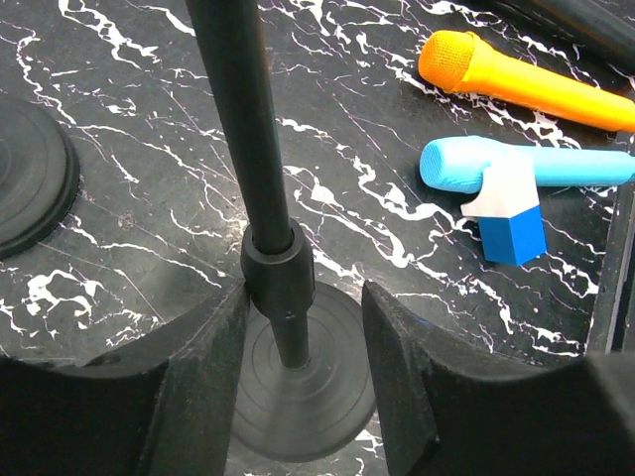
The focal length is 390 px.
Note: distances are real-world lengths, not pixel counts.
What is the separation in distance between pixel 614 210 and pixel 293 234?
15.21 inches

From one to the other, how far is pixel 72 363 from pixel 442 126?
0.337 meters

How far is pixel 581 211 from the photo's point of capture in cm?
35.8

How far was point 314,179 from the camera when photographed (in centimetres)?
30.5

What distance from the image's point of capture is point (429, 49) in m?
0.328

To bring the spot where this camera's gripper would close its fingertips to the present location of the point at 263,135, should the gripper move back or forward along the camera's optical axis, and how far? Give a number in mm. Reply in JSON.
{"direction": "back", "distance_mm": 67}

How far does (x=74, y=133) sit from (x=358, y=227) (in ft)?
0.711

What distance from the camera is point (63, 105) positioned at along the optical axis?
0.904ft

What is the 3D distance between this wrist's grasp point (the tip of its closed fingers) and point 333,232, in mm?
151

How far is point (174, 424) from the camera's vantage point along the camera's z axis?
68mm

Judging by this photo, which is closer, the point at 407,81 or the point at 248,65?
the point at 248,65

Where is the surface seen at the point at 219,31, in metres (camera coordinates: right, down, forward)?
(-0.015, -0.035, 0.064)

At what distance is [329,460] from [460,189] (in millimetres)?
220

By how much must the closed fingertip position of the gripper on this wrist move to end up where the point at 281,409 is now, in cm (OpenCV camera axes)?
(-1.5, 7.9, 7.6)

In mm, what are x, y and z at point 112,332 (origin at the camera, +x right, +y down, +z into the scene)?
(-126, 58, 245)

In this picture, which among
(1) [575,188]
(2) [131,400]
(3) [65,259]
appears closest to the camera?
(2) [131,400]

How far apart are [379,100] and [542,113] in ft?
0.570

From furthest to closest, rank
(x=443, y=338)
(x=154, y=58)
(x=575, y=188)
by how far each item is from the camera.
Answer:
(x=575, y=188), (x=154, y=58), (x=443, y=338)

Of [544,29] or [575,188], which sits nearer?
[575,188]

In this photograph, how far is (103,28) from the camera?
29.8 cm

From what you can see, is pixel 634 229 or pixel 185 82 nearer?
pixel 185 82

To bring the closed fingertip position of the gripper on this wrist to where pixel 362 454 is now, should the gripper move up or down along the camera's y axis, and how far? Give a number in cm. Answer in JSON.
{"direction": "down", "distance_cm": 12.6}

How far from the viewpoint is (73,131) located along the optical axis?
0.895 ft

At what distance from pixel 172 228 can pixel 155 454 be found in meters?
0.222

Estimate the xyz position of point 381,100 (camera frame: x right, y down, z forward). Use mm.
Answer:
(62, -123, 339)

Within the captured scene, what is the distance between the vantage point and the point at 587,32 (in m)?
0.388

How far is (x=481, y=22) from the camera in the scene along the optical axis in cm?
39.3
